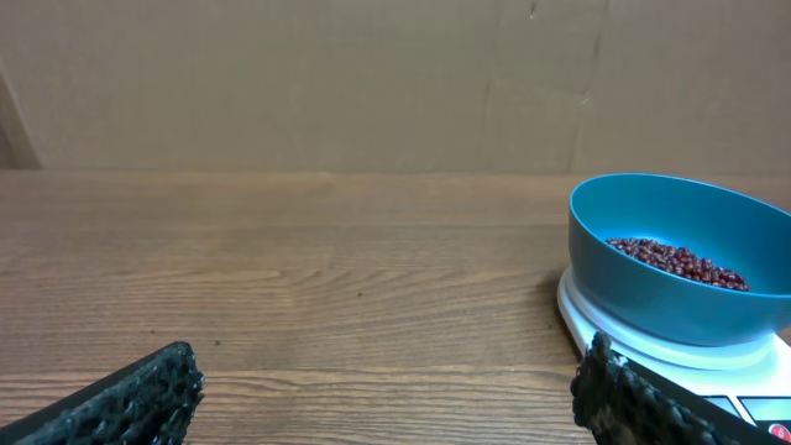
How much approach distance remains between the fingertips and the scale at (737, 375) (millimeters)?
128mm
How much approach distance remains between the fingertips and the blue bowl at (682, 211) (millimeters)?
255mm
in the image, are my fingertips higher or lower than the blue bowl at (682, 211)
Lower
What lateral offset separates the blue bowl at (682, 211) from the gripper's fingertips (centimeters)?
Right 25.7cm
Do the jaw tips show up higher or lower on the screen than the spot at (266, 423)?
Higher
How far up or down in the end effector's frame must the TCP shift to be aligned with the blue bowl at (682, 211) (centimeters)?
Down 7.6cm
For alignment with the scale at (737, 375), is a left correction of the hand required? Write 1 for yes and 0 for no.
0
